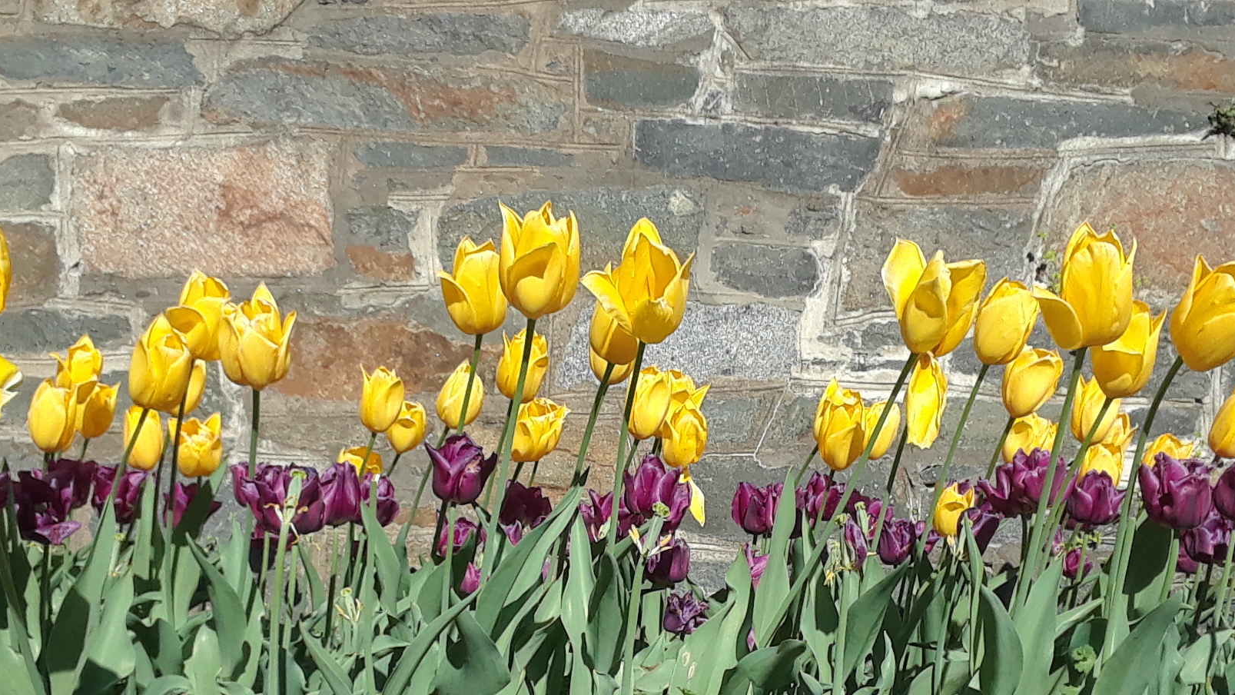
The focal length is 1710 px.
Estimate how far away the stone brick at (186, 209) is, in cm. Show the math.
Edge pixels: (72, 215), (329, 202)
Real size ≈ 35.1 cm
Apparent size = √((329 − 72)² + (215 − 202)²) = 257 px
Depth = focal length × real size / apparent size = 1710 × 35.1 / 257 = 233.5 cm
